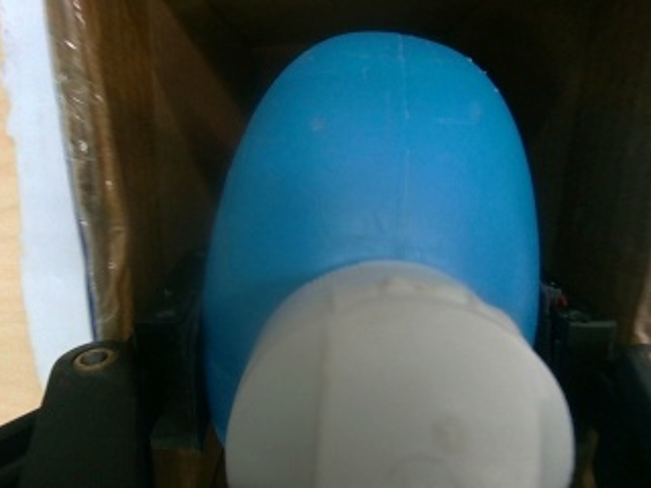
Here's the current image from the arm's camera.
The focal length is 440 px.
the spot at x=21, y=322-the spot at x=623, y=51 closer to camera: the spot at x=623, y=51
viewer distance to the spot at x=178, y=55: 4.4 in
the spot at x=92, y=68 camera depth: 2.8 in
